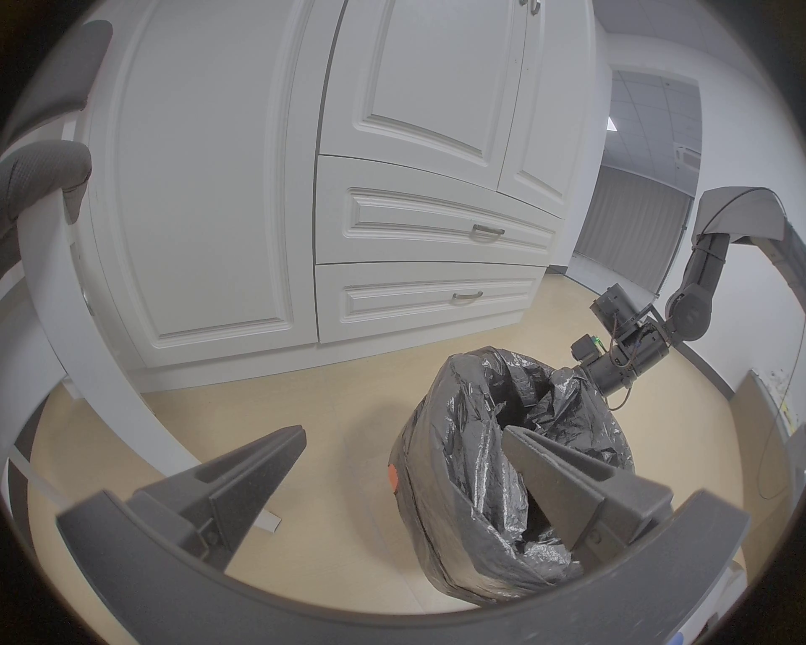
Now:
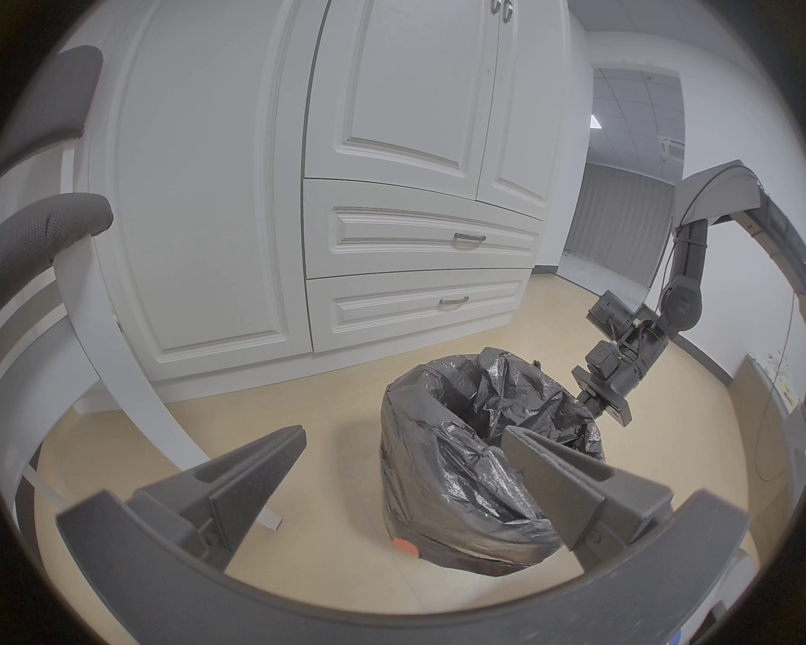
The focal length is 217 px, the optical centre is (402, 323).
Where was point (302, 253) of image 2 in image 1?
[312, 236]
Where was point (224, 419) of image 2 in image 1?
[222, 410]
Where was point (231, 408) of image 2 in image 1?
[230, 399]
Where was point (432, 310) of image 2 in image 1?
[444, 304]
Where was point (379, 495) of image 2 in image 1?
[384, 498]
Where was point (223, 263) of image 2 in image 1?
[226, 243]
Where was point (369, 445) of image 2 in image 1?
[374, 443]
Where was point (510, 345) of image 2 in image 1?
[518, 344]
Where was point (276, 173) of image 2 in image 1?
[289, 147]
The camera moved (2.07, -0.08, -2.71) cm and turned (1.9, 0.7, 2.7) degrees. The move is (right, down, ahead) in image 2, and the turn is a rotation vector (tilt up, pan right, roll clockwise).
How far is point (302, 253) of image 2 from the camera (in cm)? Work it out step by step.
Match in image 1: (312, 236)
Lens distortion: too large to triangulate
Depth by eye ≈ 36.7 cm
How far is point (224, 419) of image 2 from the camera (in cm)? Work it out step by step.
Match in image 1: (222, 410)
Lens distortion: too large to triangulate
Depth by eye ≈ 37.2 cm
